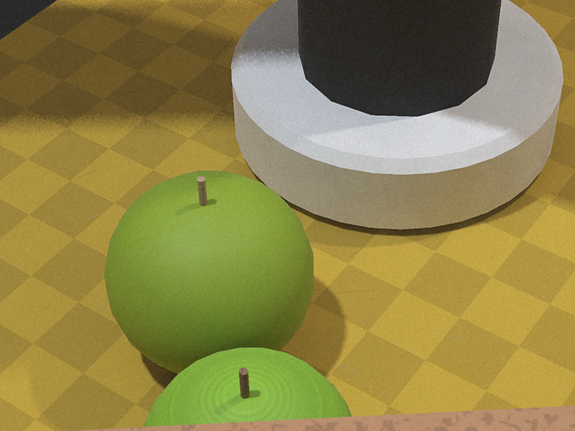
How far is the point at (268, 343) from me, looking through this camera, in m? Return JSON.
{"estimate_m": 0.382}
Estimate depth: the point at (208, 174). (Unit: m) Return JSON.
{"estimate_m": 0.393}
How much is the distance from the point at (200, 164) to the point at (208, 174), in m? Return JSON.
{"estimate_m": 0.093}
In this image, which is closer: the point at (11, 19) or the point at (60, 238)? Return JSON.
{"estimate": "point at (60, 238)"}
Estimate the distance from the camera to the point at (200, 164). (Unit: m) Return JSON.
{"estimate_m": 0.485}
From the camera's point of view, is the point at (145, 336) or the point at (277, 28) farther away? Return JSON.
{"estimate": "point at (277, 28)"}
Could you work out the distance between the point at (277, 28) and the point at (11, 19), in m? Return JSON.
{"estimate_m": 1.399}
